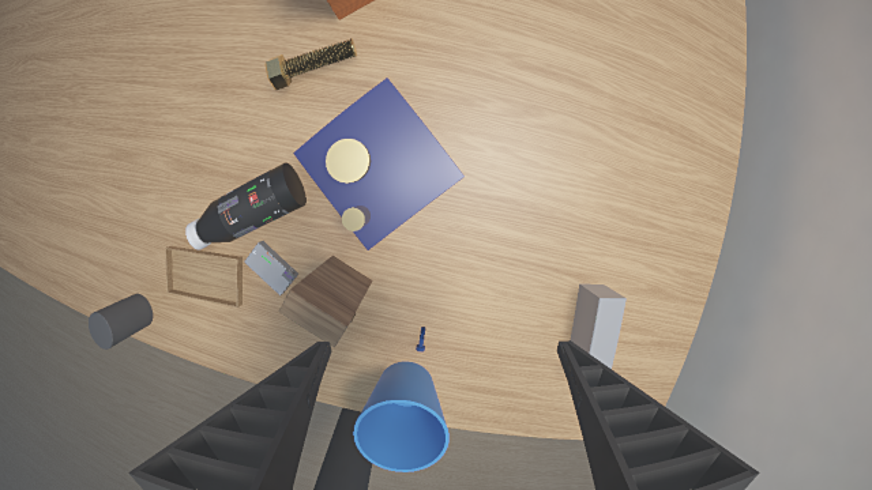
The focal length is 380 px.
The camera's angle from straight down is 9°.
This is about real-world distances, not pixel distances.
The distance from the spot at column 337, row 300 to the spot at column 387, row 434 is 164 mm.
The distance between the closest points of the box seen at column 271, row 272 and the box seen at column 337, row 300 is 27 mm.
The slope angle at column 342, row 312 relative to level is 90°.
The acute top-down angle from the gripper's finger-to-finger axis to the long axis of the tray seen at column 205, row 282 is 8°.
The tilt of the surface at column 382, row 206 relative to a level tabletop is 0°.
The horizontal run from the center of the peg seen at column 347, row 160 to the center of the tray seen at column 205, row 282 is 212 mm.
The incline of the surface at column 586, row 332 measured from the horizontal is 89°.
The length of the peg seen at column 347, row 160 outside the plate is 12 mm.
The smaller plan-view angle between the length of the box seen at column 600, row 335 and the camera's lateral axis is 86°.
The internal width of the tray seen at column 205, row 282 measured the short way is 51 mm.
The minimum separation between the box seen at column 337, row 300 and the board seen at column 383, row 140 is 27 mm.
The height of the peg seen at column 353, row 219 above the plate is 34 mm.
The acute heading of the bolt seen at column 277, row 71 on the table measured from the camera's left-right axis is 14°.
